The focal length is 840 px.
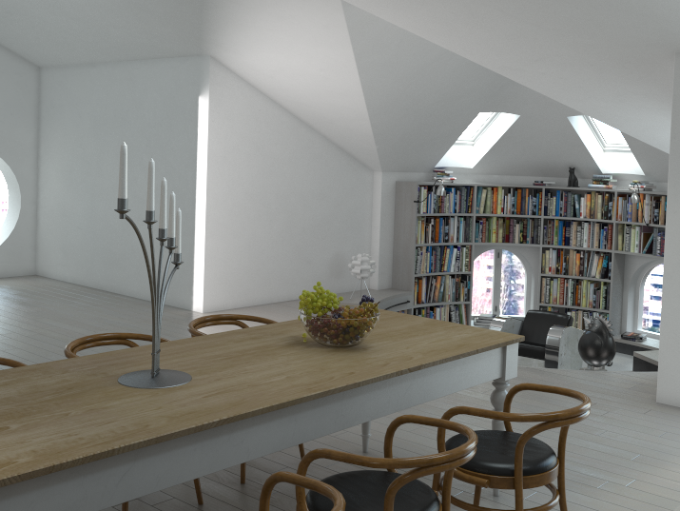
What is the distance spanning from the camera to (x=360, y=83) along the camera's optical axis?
312 inches

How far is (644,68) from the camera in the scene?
5.98 metres

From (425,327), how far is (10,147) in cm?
788

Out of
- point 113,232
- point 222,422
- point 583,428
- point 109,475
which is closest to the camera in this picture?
point 109,475

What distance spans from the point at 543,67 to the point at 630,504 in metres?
3.54

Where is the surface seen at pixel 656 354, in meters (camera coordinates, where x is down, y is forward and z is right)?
(0.88, 7.42, 2.81)

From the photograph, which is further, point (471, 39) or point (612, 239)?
point (612, 239)

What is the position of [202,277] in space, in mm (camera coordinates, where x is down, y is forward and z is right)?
(217, 8714, -1400)

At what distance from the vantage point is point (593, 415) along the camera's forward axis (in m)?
5.58

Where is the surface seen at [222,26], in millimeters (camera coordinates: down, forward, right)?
(-2095, 7645, -1078)

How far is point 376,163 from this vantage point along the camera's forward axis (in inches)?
399

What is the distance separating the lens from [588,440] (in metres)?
5.09

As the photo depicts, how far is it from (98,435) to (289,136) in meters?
7.04

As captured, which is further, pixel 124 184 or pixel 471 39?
pixel 471 39

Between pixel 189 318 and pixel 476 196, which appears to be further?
pixel 476 196

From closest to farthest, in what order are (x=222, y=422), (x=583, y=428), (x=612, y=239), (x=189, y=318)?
(x=222, y=422) → (x=583, y=428) → (x=189, y=318) → (x=612, y=239)

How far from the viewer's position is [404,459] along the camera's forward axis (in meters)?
2.65

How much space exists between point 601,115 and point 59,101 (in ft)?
21.8

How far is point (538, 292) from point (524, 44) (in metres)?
5.41

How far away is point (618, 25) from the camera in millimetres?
5538

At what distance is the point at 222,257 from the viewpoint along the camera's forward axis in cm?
884

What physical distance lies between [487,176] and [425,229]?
129 cm

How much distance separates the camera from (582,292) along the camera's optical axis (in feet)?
35.7
